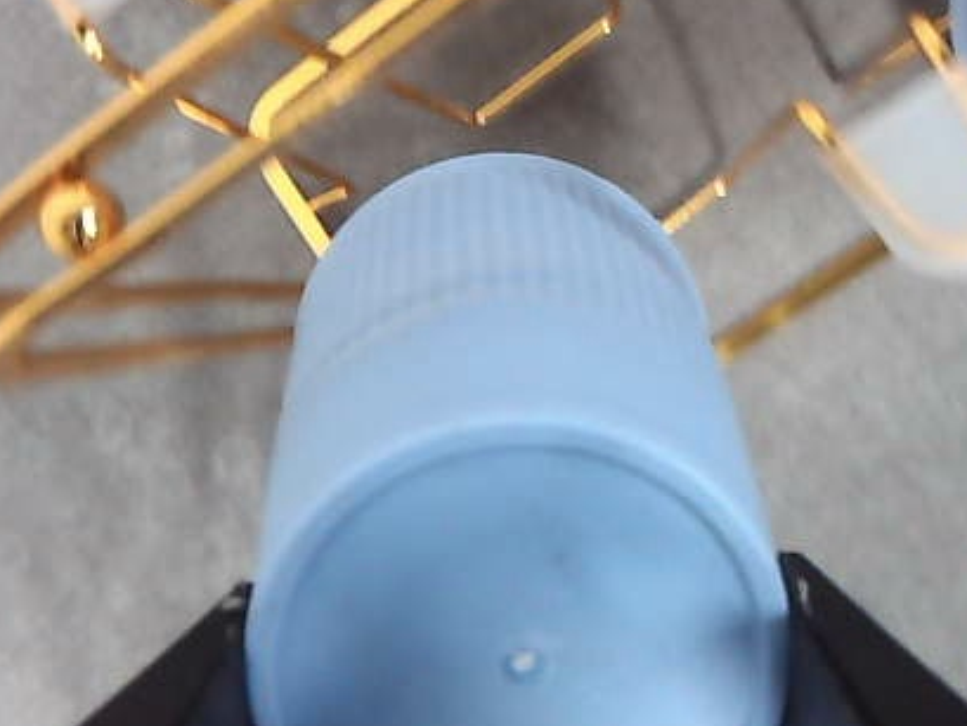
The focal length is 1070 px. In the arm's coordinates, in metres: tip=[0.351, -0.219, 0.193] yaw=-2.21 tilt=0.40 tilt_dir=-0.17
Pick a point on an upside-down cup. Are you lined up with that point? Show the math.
Upside-down cup: pixel (518, 642)
Spot straight below the gripper: (532, 604)
Error right in the picture: about 0.002 m
Error up in the picture: about 0.000 m
Picture right, in the arm's axes = (cos(yaw), sin(yaw)) = (cos(-2.21), sin(-2.21)) = (-0.597, -0.803)
Picture up, in the arm's axes = (-sin(yaw), cos(yaw)) = (0.803, -0.597)
Move = error right * picture right + error up * picture up = 0.002 * (-0.597, -0.803) + 0.000 * (0.803, -0.597) = (-0.001, -0.002) m
New position = tip + move = (0.351, -0.219) + (-0.001, -0.002) = (0.350, -0.221) m
Distance to move = sqrt((-0.001)^2 + (-0.002)^2) = 0.002 m
Lined up (within 0.02 m)? 0.002 < 0.02, so yes
